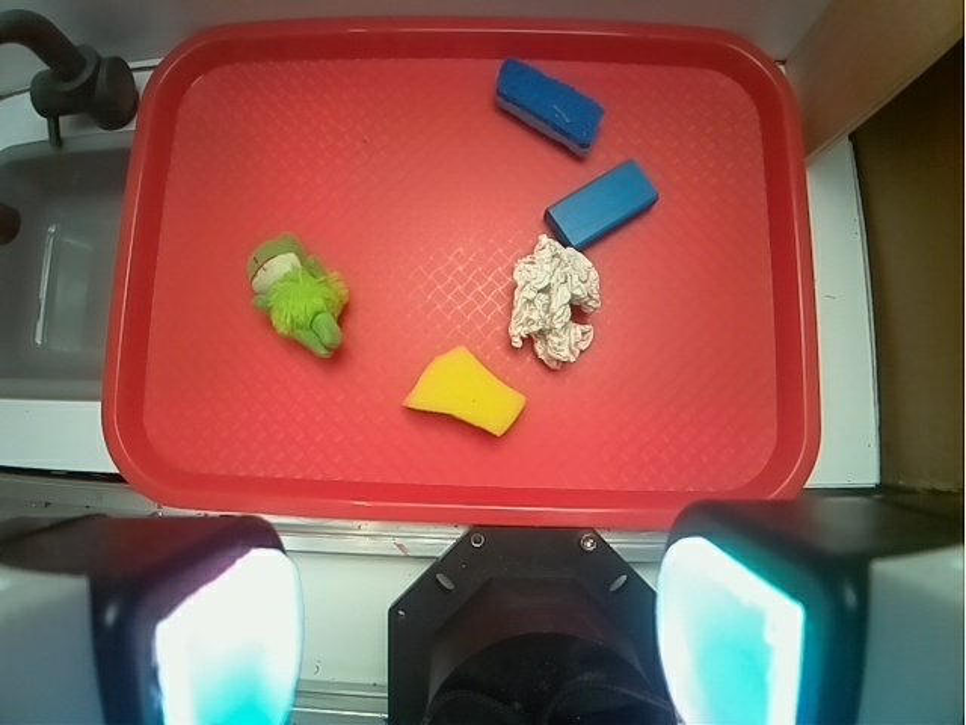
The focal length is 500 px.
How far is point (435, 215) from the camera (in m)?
0.303
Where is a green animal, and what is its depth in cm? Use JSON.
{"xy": [298, 292], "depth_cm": 26.5}
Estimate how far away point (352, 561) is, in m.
0.287
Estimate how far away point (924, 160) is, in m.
0.242
